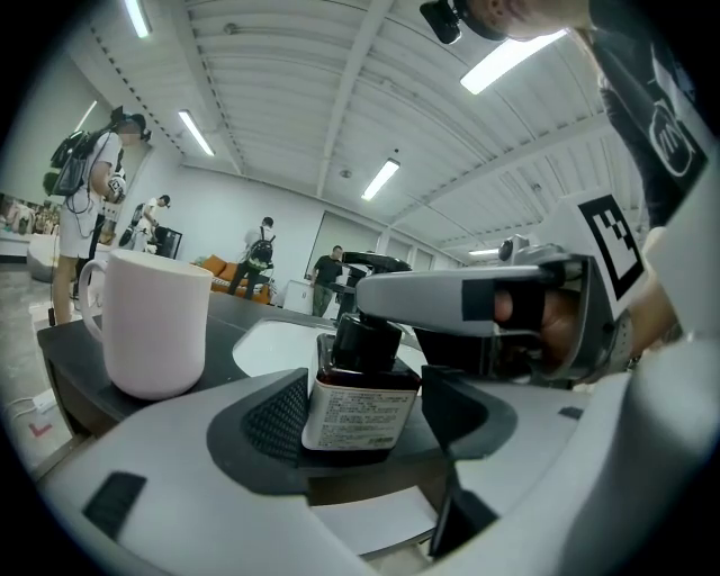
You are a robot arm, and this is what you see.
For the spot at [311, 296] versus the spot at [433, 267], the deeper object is the spot at [433, 267].
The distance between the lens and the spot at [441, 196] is 2.5 meters.
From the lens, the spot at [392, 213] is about 3.8 meters away.
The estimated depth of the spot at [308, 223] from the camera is 3.7 meters.
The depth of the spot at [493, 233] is 3.1 meters.
